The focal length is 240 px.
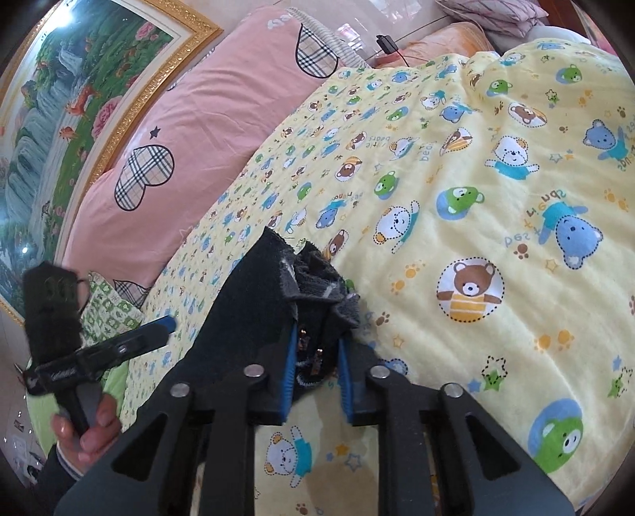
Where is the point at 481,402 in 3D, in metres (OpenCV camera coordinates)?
(0.058, 0.049, 0.060)

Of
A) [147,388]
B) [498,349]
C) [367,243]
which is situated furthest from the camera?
[147,388]

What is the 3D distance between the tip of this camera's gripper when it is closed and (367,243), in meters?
0.061

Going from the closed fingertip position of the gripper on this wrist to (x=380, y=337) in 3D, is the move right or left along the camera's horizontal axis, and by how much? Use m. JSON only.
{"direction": "right", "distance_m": 0.029}

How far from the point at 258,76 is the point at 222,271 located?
508 millimetres

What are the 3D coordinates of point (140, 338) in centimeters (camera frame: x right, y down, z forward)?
(-17.3, 7.4, 18.8)

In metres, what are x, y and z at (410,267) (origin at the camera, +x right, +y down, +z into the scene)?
(0.047, 0.002, 0.114)

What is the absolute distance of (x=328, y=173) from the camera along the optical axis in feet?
0.871

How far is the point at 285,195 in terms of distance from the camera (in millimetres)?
323

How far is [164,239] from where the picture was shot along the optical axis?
0.587 meters

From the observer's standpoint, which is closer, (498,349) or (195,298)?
(498,349)

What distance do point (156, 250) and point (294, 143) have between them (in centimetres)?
48.5

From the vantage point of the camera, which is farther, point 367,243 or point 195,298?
point 195,298

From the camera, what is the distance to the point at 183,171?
535 mm

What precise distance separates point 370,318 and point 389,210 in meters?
0.072

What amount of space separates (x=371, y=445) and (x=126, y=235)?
0.746m

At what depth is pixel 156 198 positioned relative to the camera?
0.536m

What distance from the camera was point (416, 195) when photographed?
140mm

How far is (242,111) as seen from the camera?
1.674ft

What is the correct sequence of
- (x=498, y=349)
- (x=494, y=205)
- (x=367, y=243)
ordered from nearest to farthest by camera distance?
(x=498, y=349) → (x=494, y=205) → (x=367, y=243)

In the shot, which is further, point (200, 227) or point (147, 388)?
point (200, 227)

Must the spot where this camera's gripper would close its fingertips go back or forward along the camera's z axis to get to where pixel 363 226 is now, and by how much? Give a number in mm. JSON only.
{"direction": "forward", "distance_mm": 41}

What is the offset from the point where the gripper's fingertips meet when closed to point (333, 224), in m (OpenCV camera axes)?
(0.014, -0.069, 0.075)

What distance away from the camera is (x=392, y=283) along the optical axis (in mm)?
117

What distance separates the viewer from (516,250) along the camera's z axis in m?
0.078

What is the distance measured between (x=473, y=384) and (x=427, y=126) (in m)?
0.206

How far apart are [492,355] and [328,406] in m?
0.077
